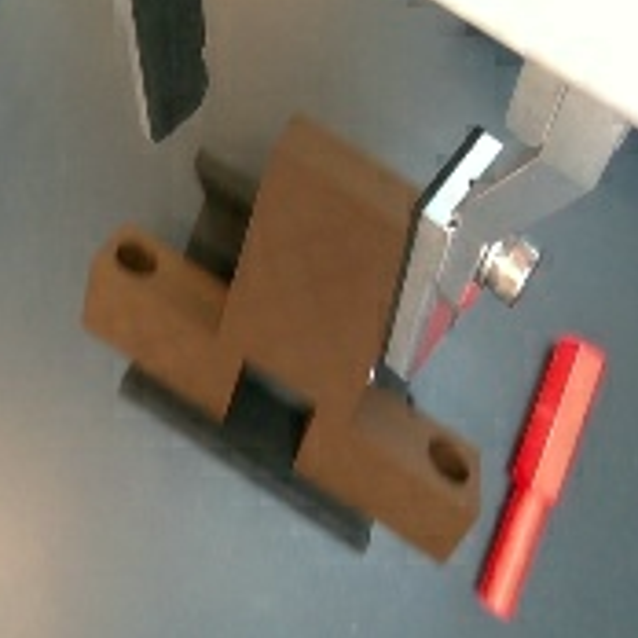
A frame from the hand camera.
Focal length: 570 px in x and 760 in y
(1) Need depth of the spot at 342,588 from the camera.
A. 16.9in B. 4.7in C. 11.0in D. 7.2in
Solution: C. 11.0in
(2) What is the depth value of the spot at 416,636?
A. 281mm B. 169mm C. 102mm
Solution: A. 281mm
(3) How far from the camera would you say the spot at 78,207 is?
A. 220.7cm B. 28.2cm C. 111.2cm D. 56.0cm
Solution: B. 28.2cm
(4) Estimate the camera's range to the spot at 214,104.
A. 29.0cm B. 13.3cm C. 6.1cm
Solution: A. 29.0cm
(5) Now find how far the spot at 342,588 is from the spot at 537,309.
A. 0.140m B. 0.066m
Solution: A. 0.140m
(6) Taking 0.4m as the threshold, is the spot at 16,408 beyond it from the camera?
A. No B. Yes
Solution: A. No
